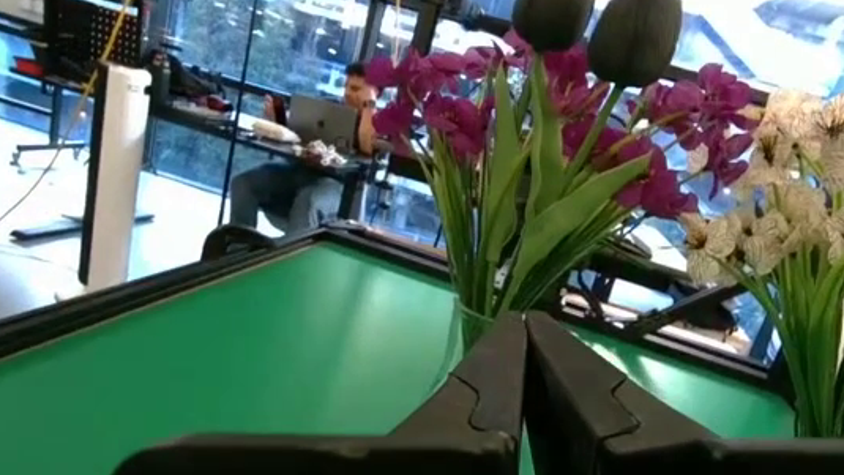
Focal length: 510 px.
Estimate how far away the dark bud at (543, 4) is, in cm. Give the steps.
Actual size ≈ 3.6 cm
Opposite edges: (515, 4), (592, 4)
Size in pixels = 592 − 515 = 77 px
Distance = focal length × actual size ÷ size in pixels = 510 × 3.6 ÷ 77 = 23.8 cm
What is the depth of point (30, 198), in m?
3.050
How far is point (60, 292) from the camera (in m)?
2.269
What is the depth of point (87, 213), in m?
2.251
